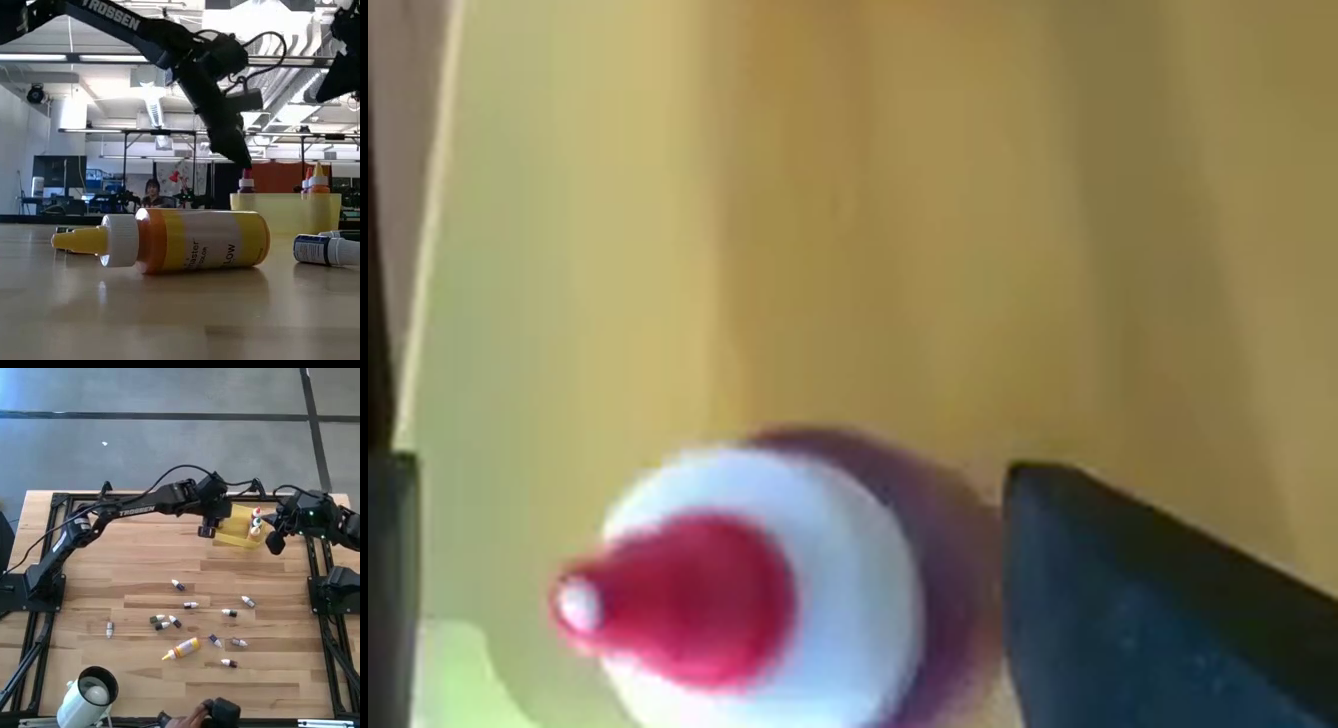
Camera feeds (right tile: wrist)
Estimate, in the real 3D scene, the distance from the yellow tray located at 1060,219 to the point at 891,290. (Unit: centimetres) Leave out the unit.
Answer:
2.7
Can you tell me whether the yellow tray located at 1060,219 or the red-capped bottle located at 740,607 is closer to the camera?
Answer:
red-capped bottle
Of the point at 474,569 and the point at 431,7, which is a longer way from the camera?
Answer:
point at 431,7
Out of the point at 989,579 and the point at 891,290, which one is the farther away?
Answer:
point at 891,290
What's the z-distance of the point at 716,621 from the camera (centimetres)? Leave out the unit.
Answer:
13.1
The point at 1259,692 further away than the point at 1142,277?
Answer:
No
